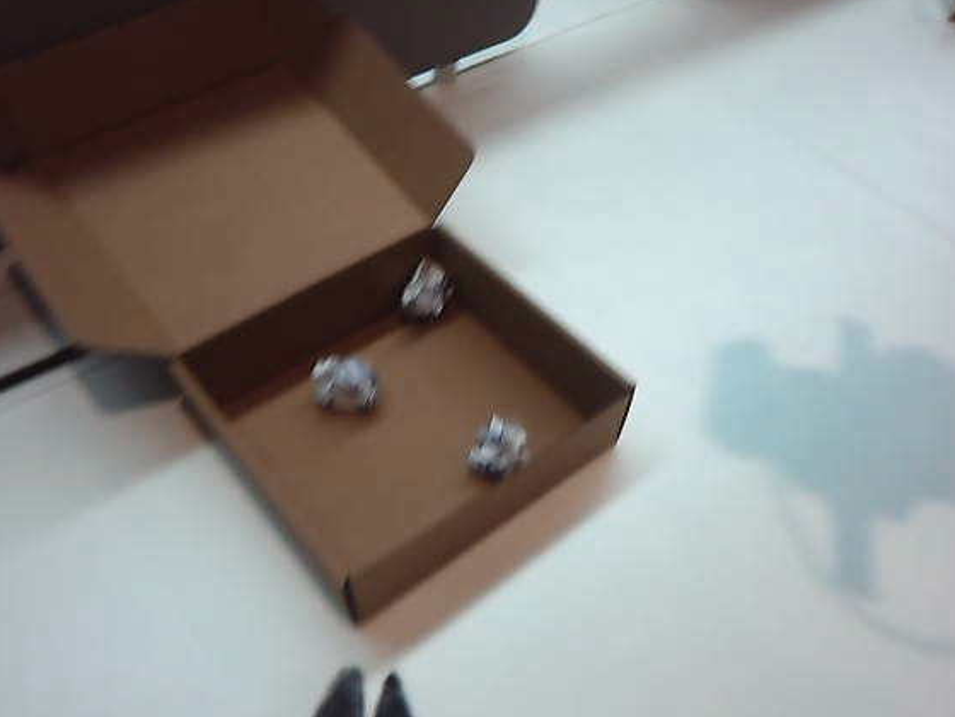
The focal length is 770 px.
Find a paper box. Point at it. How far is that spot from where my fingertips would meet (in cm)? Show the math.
Where the fingertips would meet: at (370, 703), depth ≈ 9.5 cm
Paper box: at (229, 186), depth ≈ 53.5 cm
Ahead = object depth - fingertip depth = 53.5 - 9.5 = 44.0 cm
Right of the fingertips ≈ -14.0 cm
Down from the fingertips ≈ -18.0 cm
Distance = √(ahead² + right² + down²) = √(44.0² + (-14.0)² + (-18.0)²) = 49.6 cm
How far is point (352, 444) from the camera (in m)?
0.50
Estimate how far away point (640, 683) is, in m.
0.41
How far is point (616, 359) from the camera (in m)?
0.54
